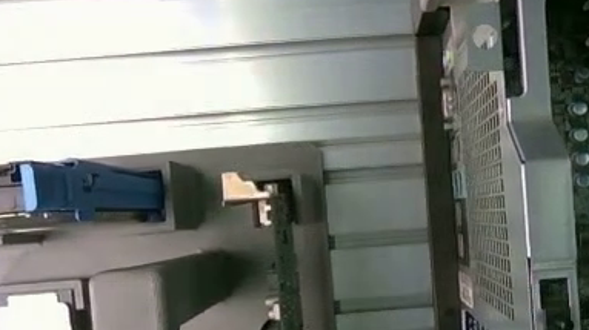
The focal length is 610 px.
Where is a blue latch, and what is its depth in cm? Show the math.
Position in the image: (77, 188)
Edges: (90, 163), (90, 220)
Span in pixels = 220 - 163 = 57 px
Actual span: about 2.3 cm
Distance = focal length * actual span / span in pixels = 610 * 2.3 / 57 = 24.6 cm
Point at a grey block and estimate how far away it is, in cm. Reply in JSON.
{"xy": [139, 303], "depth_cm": 22.4}
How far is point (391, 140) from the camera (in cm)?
36.8
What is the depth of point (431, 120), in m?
0.352
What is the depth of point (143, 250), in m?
0.363
